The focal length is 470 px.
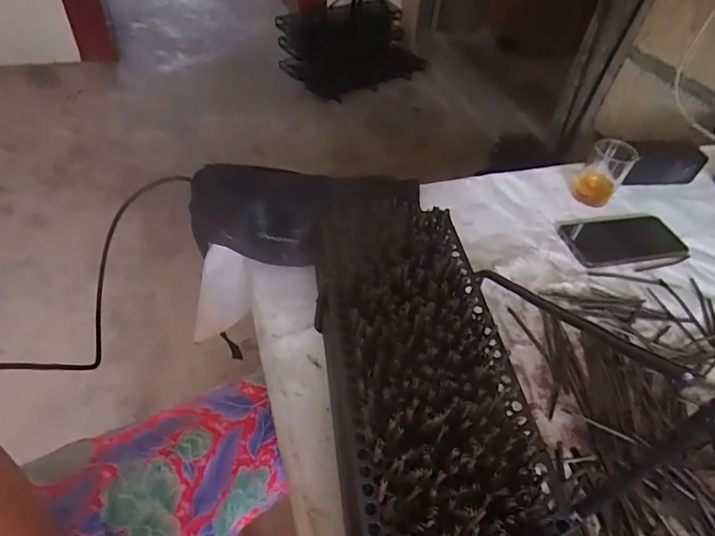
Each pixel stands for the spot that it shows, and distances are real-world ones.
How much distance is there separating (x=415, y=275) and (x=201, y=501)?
28.6cm

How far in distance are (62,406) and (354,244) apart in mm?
980

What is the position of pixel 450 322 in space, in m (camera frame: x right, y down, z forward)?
(0.074, 0.043, 0.369)

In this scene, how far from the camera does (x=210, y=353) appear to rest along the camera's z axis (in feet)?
3.81

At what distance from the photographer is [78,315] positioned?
1.19 metres

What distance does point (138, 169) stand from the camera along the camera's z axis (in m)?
1.51

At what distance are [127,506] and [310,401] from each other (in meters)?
0.17

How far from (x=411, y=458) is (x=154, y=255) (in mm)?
1215

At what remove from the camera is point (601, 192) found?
0.70 metres

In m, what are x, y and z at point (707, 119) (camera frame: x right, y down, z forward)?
(0.812, -0.343, 1.080)

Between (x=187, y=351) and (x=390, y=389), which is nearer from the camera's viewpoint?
(x=390, y=389)

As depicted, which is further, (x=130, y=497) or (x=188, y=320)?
(x=188, y=320)

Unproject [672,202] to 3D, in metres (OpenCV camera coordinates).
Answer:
(0.491, -0.102, 0.726)

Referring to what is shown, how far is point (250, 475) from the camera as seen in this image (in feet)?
1.57

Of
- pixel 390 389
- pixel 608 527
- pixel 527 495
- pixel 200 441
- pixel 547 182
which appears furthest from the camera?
pixel 547 182

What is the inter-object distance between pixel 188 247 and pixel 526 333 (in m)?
0.96

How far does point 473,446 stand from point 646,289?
41.3 centimetres

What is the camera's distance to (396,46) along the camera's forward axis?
2.45m

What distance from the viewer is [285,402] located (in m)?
0.43

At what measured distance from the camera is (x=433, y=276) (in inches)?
15.90

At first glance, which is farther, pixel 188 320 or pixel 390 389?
pixel 188 320

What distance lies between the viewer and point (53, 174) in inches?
59.10

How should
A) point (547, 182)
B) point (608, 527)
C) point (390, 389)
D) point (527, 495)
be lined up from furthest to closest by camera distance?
point (547, 182)
point (608, 527)
point (390, 389)
point (527, 495)
